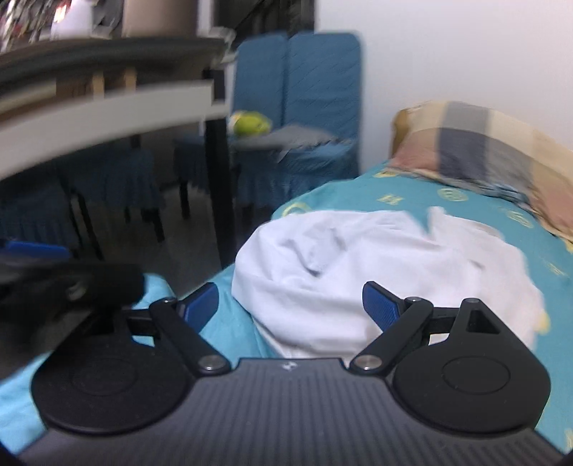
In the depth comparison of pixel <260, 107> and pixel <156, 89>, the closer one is pixel <156, 89>.
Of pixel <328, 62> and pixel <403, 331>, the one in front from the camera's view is pixel <403, 331>.
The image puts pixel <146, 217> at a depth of 126.2cm.
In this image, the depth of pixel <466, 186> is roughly 61.2cm.
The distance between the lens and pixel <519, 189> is 54.3cm.
